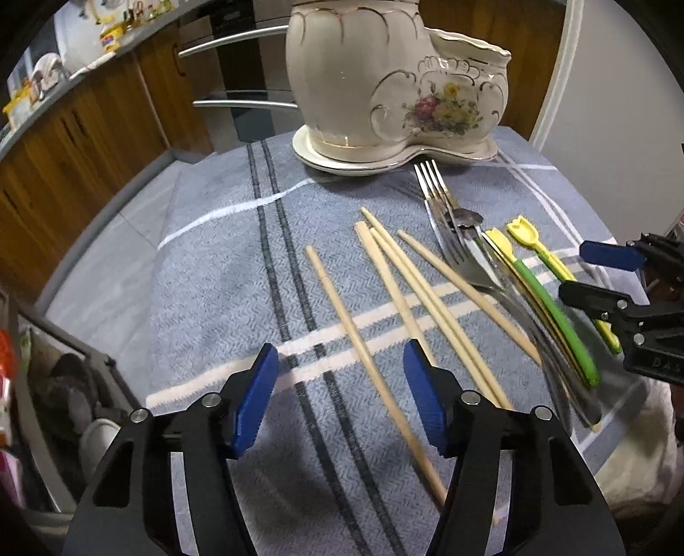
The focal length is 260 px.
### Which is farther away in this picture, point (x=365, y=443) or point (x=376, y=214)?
Point (x=376, y=214)

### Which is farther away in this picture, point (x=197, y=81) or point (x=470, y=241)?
Point (x=197, y=81)

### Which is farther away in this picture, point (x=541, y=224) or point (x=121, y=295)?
Point (x=121, y=295)

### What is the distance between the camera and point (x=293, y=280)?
14.9 centimetres

